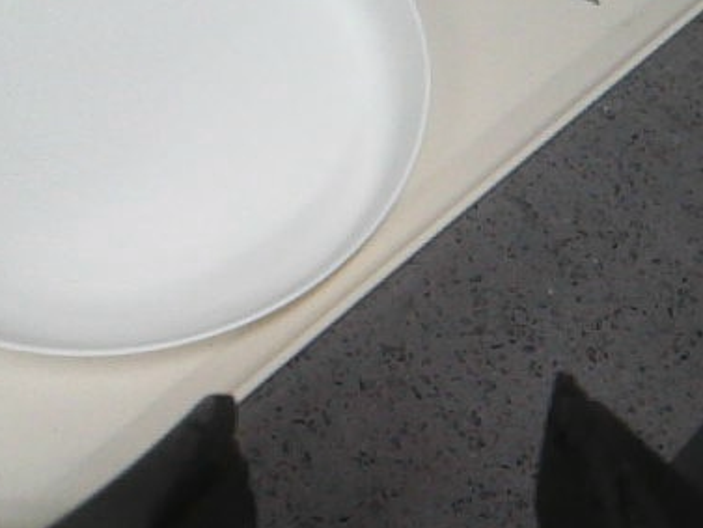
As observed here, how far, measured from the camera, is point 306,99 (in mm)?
296

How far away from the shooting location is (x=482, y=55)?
1.013ft

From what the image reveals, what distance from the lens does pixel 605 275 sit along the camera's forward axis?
0.278 metres

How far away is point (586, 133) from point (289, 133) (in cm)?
9.8

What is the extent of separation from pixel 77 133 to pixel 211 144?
0.040 meters

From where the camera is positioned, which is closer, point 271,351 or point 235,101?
point 271,351

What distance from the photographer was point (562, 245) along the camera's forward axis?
0.282 m

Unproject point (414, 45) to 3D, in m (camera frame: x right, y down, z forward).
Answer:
(0.021, -0.071, 0.297)

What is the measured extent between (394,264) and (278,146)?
5.4 cm

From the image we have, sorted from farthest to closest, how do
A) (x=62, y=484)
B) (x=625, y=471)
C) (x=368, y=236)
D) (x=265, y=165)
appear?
(x=265, y=165) > (x=368, y=236) > (x=62, y=484) > (x=625, y=471)

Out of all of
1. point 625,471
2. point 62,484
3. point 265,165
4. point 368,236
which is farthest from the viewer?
point 265,165

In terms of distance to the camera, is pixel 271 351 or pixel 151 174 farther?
pixel 151 174

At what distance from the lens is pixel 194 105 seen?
29.2 cm

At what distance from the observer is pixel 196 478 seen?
3.80 inches

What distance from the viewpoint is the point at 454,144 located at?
0.294 metres

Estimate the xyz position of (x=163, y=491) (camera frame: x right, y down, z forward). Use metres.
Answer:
(-0.018, 0.022, 0.092)

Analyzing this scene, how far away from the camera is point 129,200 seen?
27.7 cm

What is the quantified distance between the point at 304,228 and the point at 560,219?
8.1 cm

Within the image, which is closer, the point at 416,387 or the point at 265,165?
the point at 416,387

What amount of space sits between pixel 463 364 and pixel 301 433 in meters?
0.051

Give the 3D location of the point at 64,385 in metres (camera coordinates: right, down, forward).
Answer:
(-0.077, 0.033, 0.254)

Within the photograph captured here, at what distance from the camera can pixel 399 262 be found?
27.1 centimetres

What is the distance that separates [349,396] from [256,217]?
2.43 inches
